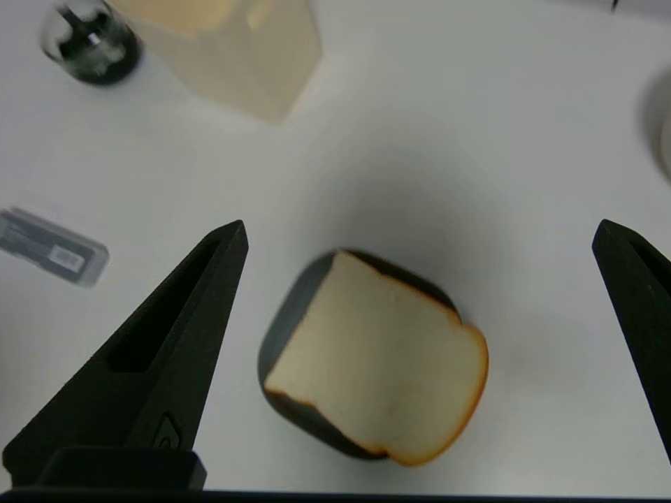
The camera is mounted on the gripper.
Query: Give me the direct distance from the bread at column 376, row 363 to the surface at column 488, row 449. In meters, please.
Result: 0.099
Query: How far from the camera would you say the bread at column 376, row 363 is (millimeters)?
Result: 295
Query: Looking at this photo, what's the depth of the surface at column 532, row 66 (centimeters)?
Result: 38.5
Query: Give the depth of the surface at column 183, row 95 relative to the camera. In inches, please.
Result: 18.3
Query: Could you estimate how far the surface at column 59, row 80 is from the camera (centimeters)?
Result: 50.6
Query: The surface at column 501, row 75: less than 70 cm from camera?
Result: yes
